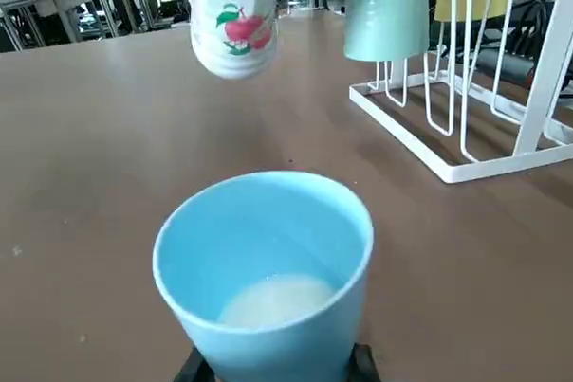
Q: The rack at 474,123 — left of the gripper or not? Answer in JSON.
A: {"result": false}
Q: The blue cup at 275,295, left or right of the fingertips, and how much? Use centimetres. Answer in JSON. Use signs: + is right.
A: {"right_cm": -0.4}
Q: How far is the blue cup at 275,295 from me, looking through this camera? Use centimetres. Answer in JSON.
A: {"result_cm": 16.0}
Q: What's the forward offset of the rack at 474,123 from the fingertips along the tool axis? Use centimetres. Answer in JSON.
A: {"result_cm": 22.9}
